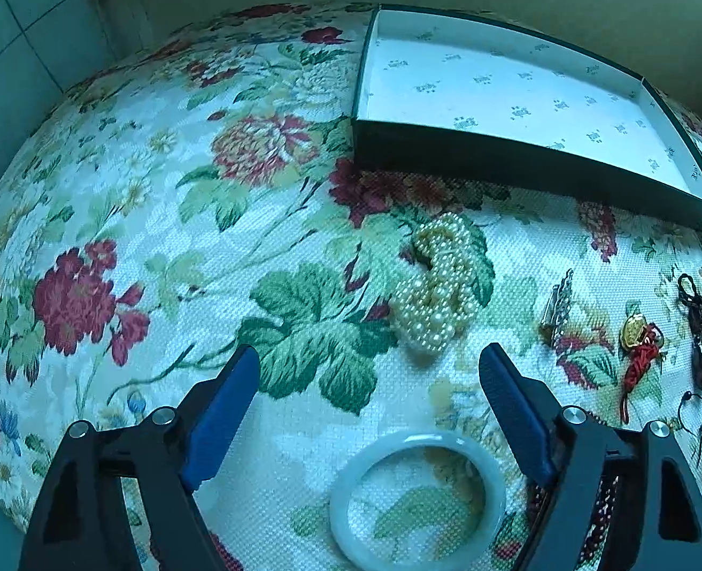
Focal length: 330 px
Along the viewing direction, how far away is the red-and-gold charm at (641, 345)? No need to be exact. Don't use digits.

twelve centimetres

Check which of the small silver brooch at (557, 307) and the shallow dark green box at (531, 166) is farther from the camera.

the shallow dark green box

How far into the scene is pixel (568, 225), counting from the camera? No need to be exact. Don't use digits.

sixteen centimetres

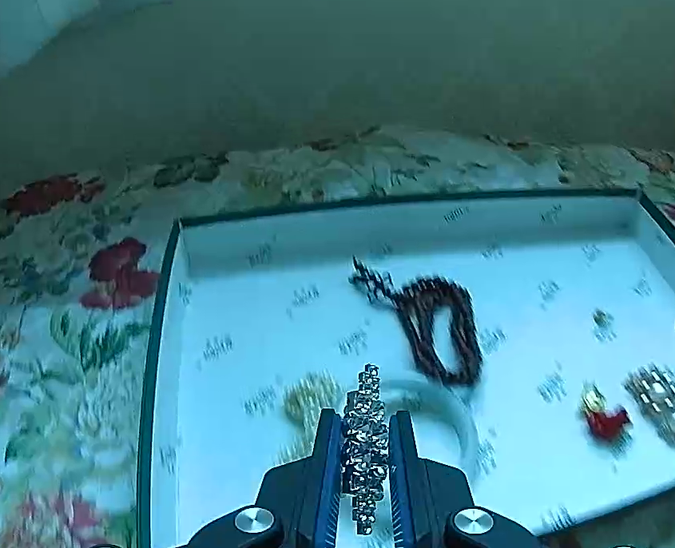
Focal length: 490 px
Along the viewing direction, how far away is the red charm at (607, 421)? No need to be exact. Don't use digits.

twenty-one centimetres

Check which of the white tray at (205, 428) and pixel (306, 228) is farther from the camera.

pixel (306, 228)

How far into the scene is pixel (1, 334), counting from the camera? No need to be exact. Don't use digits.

twenty-seven centimetres

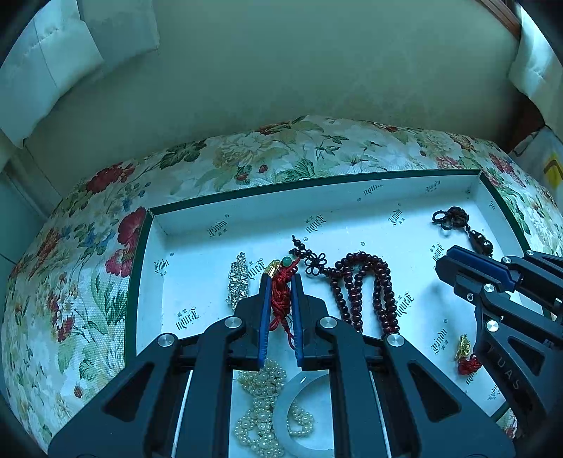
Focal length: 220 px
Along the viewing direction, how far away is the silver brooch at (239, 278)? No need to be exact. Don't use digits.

fourteen centimetres

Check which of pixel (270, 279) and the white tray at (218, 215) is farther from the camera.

the white tray at (218, 215)

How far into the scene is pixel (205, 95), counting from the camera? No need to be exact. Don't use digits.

twenty-eight centimetres

